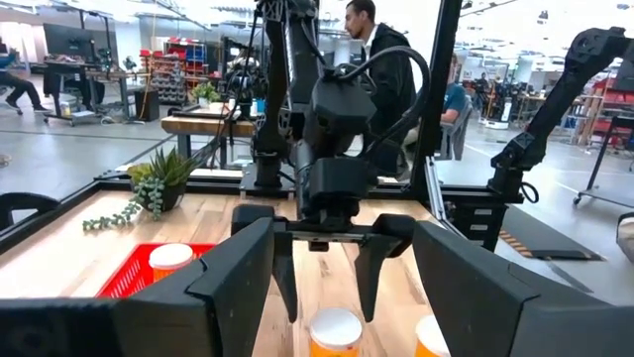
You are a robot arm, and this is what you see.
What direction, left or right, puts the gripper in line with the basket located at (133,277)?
Left.

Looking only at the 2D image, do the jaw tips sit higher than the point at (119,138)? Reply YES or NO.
NO.

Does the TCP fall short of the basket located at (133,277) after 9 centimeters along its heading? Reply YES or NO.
YES.

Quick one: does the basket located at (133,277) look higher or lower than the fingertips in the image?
Lower.

